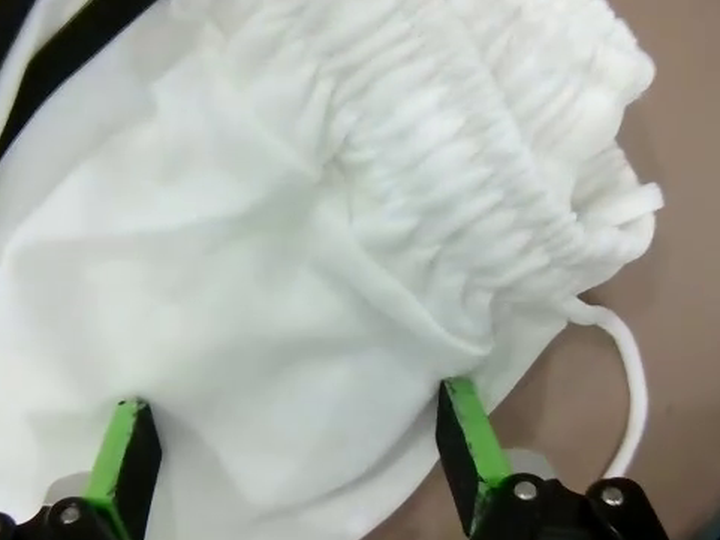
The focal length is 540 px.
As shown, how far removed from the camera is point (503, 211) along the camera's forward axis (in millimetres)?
106

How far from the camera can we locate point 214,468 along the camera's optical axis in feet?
0.433

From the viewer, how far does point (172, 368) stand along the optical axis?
12.5cm

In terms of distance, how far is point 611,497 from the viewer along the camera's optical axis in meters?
0.089

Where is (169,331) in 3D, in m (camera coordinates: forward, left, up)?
(0.123, 0.045, -0.015)

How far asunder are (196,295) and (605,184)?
9.6 centimetres

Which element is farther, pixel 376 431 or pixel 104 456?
pixel 376 431

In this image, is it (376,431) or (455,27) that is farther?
(376,431)

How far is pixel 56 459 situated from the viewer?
0.410 feet

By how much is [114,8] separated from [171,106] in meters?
0.026

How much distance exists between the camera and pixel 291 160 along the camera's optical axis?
0.354ft

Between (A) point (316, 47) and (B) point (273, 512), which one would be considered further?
(B) point (273, 512)

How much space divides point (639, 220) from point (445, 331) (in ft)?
0.171

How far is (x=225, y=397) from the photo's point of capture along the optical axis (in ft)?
0.420

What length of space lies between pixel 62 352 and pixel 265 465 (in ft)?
0.195

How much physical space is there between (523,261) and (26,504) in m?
0.148

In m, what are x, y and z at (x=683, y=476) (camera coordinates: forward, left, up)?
(0.175, -0.127, -0.079)

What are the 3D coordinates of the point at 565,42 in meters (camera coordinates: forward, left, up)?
(0.100, -0.043, 0.046)

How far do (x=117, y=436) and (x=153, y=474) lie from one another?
0.016 meters

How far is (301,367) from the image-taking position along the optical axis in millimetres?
128

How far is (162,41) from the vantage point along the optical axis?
0.340 ft
